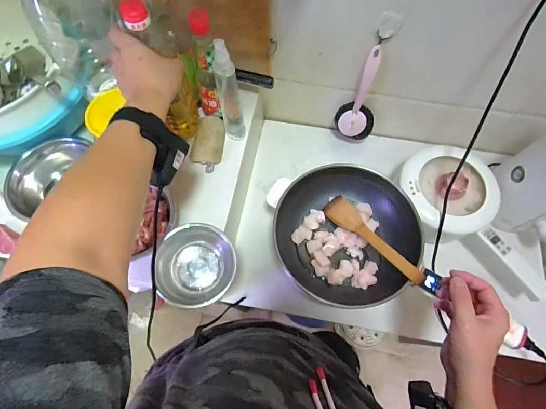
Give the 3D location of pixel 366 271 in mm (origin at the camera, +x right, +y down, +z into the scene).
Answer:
(182, 131, 595)

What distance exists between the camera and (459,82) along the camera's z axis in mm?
590

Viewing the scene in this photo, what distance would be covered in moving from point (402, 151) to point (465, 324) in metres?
0.419

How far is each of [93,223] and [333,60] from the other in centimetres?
52.6

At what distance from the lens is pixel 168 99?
0.384 meters

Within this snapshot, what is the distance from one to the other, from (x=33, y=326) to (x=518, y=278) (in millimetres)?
719

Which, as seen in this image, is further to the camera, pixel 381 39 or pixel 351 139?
pixel 351 139

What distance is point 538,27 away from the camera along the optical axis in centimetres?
45.8

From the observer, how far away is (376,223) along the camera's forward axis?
0.638 meters

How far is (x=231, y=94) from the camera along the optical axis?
1.686 feet

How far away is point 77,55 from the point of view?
0.520 m

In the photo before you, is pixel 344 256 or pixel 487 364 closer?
pixel 487 364

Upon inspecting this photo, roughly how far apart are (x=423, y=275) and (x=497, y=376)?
0.966 ft

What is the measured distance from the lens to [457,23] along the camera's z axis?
1.699 ft

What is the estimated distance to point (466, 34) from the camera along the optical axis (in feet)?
1.720

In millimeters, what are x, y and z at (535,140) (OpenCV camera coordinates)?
(485, -118, 563)

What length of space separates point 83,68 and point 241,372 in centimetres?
54.7

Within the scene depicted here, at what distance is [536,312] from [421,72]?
0.527m

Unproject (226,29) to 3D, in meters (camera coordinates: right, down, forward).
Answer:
(-0.085, -0.320, 0.559)

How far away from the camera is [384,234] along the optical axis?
63.5 centimetres

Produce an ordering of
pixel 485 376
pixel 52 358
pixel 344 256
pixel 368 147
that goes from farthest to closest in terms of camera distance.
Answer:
pixel 368 147, pixel 344 256, pixel 485 376, pixel 52 358

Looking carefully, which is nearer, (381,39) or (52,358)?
(52,358)

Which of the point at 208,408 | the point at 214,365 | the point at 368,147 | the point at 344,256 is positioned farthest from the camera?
the point at 368,147
